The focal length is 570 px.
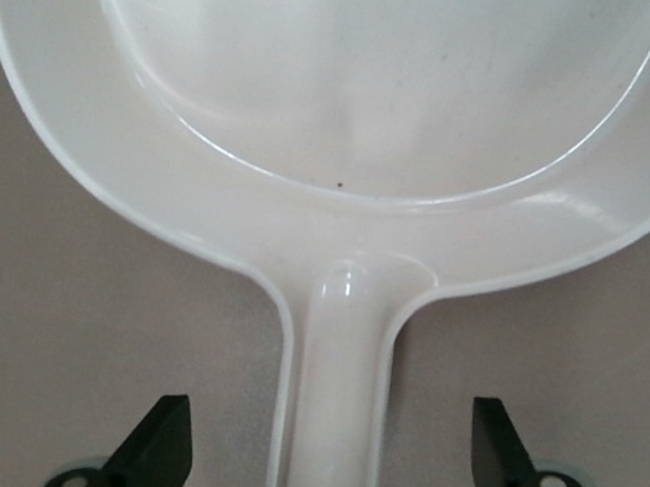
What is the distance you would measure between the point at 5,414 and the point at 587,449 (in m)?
0.242

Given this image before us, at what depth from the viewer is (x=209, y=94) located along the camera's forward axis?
0.656 ft

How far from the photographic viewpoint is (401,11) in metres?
0.187

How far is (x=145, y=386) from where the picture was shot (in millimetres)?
240

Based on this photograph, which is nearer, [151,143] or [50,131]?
[50,131]

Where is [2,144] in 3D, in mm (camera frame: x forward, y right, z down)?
(219, -120, -37)

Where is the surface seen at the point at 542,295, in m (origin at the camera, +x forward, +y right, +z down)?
(0.211, 0.082, 0.020)

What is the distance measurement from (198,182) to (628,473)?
20.5cm

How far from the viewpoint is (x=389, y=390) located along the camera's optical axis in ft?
0.751

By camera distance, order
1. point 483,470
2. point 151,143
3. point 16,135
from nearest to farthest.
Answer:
1. point 483,470
2. point 151,143
3. point 16,135

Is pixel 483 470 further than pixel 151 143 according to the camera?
No

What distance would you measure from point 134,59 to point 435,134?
107mm

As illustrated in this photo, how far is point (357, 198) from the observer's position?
0.203 m

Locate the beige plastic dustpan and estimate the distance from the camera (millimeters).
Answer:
(391, 27), 188 millimeters

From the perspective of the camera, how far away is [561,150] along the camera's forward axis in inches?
7.57

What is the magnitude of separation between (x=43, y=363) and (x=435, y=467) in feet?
0.546

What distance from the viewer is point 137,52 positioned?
0.198 meters

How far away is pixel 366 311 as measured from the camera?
14.8 cm
